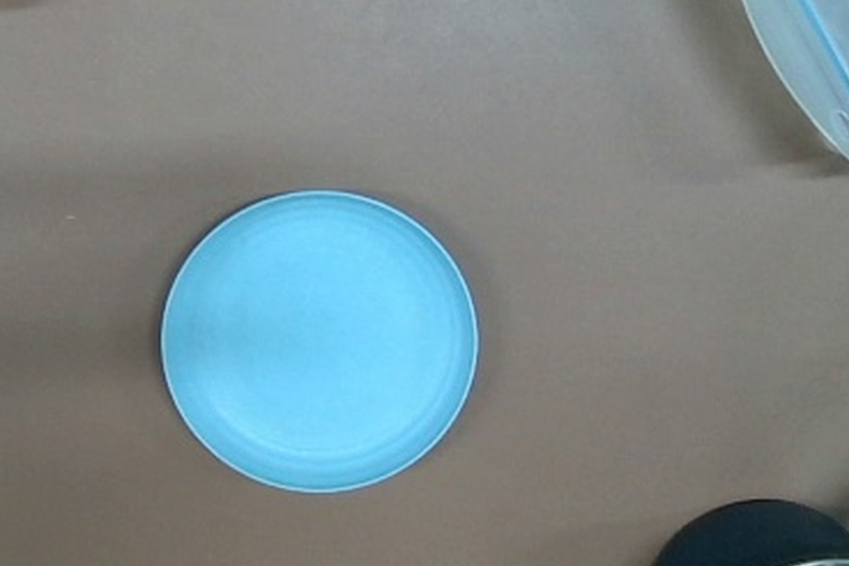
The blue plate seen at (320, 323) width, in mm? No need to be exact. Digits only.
205
